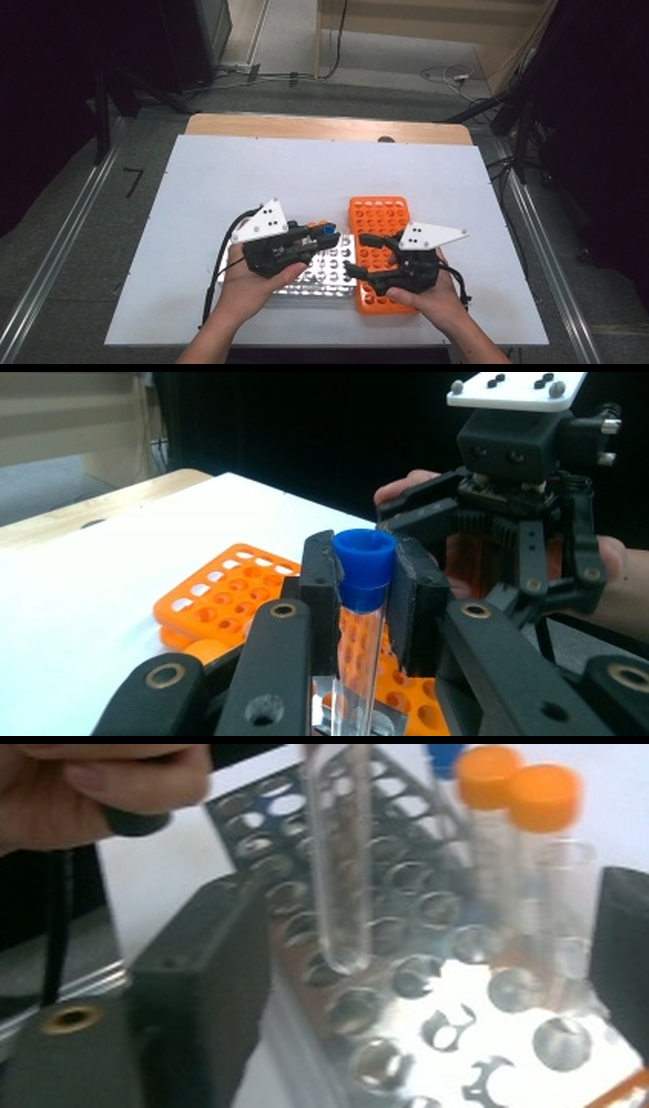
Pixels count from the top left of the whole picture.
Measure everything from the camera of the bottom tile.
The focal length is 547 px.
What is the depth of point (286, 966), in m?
0.20
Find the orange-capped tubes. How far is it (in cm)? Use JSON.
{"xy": [514, 800], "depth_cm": 15.6}
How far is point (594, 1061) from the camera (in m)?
0.15
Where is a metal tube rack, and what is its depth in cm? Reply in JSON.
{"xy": [427, 1026], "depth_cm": 16.7}
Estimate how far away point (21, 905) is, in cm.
120.9
